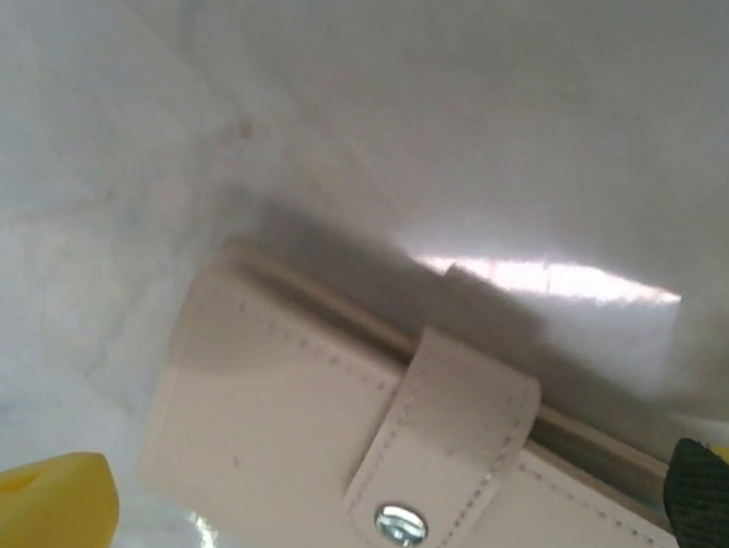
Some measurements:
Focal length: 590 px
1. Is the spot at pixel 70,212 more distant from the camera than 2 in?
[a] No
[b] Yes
[b] Yes
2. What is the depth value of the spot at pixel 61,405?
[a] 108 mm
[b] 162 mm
[b] 162 mm
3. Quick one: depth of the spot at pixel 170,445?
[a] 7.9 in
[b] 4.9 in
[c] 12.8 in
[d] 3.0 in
[b] 4.9 in
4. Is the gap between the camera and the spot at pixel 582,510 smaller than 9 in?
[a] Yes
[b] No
[a] Yes
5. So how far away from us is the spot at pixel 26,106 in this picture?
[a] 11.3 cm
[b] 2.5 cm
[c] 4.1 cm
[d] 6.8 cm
[a] 11.3 cm
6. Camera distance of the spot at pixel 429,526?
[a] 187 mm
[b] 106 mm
[b] 106 mm
